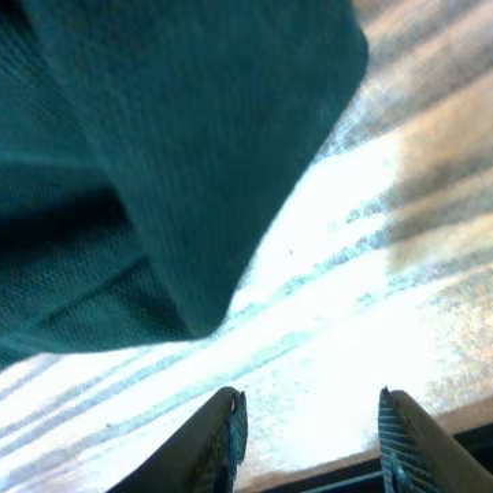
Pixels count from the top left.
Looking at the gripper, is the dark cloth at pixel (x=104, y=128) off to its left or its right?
left
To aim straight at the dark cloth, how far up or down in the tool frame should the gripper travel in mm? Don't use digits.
fifty-nine millimetres up
